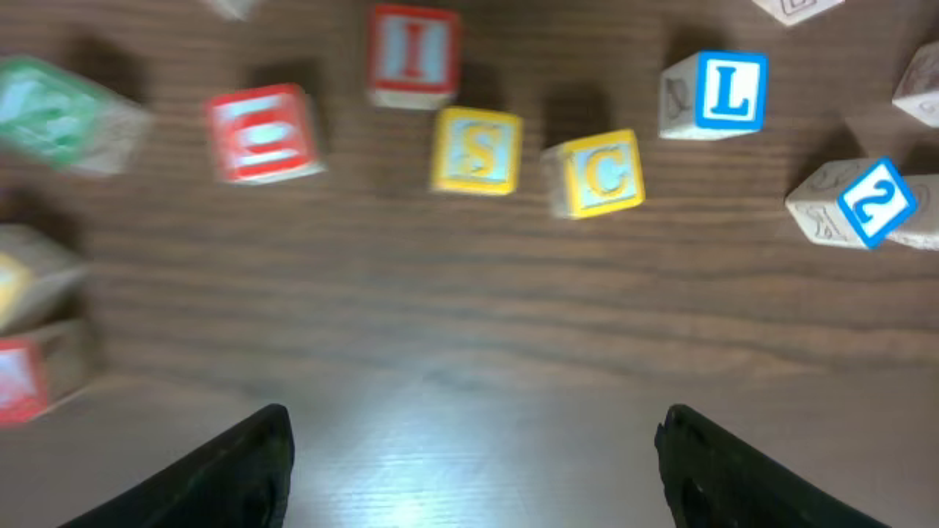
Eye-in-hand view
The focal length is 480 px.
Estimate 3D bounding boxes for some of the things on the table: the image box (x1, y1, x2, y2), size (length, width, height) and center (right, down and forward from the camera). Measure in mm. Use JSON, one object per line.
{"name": "wooden letter block", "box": [368, 4, 459, 110], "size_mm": [34, 32, 30], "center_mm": [-22, -78, 188]}
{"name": "wooden letter block", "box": [541, 129, 644, 219], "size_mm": [33, 30, 31], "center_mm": [50, -37, 201]}
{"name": "wooden letter block", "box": [660, 51, 769, 141], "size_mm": [33, 33, 30], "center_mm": [102, -69, 203]}
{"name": "wooden letter block", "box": [785, 158, 917, 249], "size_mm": [34, 34, 30], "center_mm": [171, -28, 216]}

